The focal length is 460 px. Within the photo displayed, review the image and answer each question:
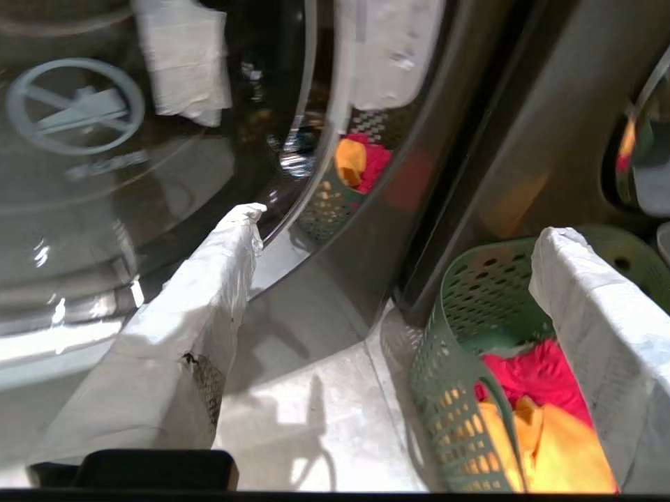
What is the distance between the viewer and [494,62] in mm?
330

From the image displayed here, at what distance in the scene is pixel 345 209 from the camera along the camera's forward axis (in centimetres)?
38.5

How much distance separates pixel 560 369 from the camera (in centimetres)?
58.0

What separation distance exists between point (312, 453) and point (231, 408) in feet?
0.445

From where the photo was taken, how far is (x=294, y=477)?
633mm

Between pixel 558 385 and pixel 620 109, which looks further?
pixel 558 385

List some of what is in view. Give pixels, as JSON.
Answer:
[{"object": "basket", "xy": [460, 328]}]

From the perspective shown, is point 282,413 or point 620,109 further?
point 282,413

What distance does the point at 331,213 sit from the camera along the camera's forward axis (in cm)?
38.3

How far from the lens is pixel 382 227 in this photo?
1.449 ft

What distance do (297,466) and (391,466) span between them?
13.4cm

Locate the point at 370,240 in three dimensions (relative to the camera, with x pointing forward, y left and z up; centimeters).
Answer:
(45.3, -3.5, 1.1)

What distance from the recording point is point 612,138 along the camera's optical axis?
39.2 centimetres

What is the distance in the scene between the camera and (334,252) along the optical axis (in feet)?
1.444

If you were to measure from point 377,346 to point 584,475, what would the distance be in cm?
33.4

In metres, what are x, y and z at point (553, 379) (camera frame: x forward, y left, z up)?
(0.588, -0.290, -0.171)

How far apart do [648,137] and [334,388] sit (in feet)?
1.717
